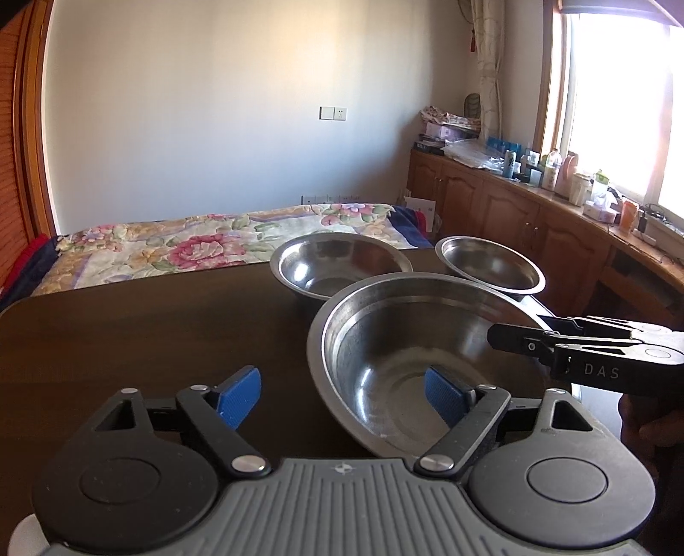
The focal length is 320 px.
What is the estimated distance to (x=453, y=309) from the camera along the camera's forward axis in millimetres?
229

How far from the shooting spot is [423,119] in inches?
75.58

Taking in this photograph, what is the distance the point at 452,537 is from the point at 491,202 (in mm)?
1663

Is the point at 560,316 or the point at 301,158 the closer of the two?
the point at 560,316

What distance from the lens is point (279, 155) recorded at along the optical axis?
72.17 inches

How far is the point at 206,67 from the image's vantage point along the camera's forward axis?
1.372m

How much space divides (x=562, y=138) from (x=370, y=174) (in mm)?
1317

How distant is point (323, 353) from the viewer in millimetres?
160

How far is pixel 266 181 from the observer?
1898mm

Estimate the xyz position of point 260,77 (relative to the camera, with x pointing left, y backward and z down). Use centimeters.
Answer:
(51.1, -152.3, -130.8)

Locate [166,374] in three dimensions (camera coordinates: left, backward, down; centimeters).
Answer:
(13.7, -21.0, 6.0)

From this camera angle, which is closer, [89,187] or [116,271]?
[116,271]

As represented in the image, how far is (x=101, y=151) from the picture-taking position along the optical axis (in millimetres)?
1375

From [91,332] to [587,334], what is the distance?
16.92 inches

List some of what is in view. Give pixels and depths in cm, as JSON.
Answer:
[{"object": "mid-sized bowl", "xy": [337, 265], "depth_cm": 33.4}, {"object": "largest bowl", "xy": [410, 350], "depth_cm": 22.7}, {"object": "dark wooden table", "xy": [128, 333], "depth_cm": 24.0}, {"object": "floral blanket", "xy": [192, 243], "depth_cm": 100.5}, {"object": "smaller bowl", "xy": [491, 263], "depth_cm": 37.1}]

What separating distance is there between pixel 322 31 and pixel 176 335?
2.058 m

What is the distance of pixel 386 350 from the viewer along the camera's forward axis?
0.222m

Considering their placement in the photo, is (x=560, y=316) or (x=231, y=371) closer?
(x=231, y=371)
